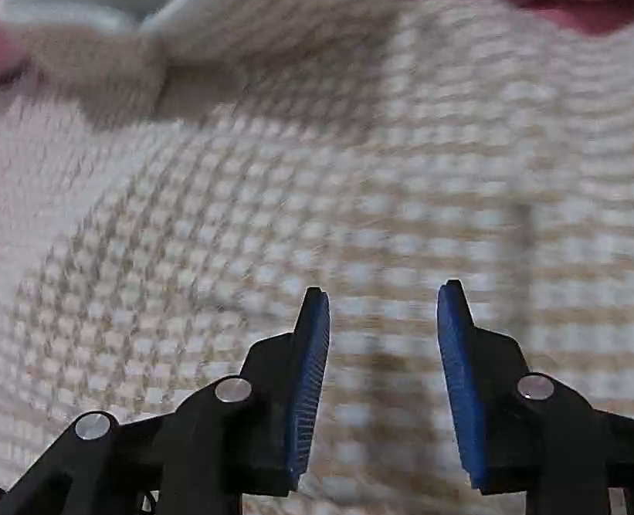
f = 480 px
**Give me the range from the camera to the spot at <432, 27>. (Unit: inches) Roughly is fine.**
That's 8 in.

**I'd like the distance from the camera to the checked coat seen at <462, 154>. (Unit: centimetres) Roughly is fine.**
It's 17 cm away.

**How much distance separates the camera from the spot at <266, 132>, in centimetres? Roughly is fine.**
I'd say 22 cm.

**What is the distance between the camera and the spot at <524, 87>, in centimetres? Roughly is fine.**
Looks like 16 cm.

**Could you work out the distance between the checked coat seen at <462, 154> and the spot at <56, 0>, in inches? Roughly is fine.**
My estimate is 9 in.

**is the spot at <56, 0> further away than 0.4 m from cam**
no

